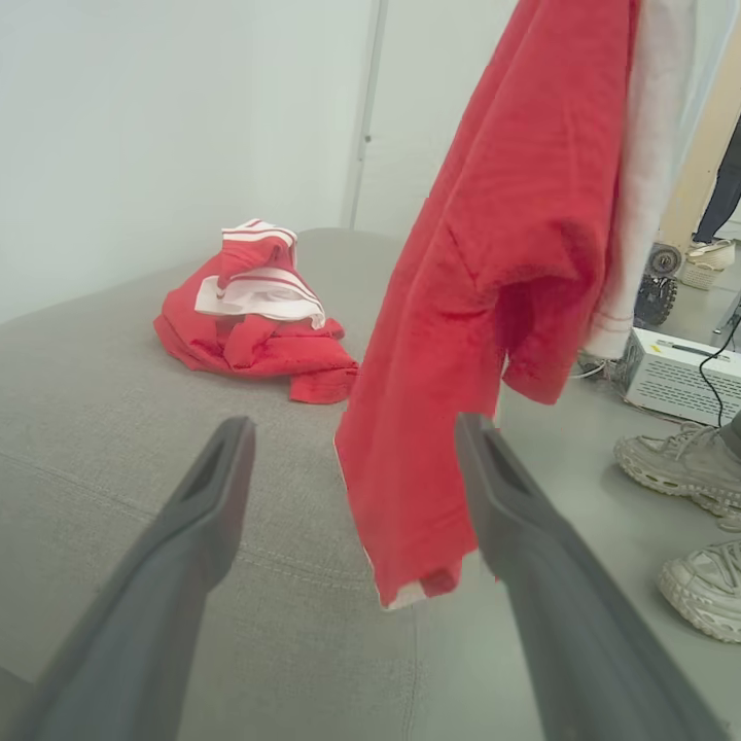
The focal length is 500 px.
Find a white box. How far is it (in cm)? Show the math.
Pixel: (687, 375)
Edge pixels: (670, 416), (690, 341)
Apparent size = sqrt((690 - 670)**2 + (416 - 341)**2) = 78 px
True size ~ 20.1 cm
Depth = focal length * true size / apparent size = 500 * 20.1 / 78 = 128.8 cm
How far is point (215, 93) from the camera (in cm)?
91.0
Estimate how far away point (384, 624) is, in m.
0.33
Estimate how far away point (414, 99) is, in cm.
142.4
